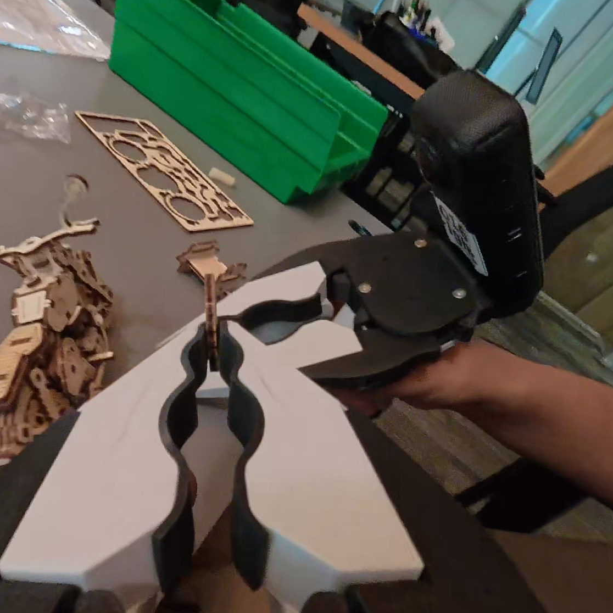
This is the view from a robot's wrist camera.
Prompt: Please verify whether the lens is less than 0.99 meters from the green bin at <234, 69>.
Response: yes

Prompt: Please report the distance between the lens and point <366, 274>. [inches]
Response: 10 inches

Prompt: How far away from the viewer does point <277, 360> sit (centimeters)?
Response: 11 centimeters

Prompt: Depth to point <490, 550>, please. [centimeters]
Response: 7 centimeters

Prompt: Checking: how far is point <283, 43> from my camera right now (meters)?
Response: 0.64 meters

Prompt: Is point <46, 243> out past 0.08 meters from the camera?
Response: yes

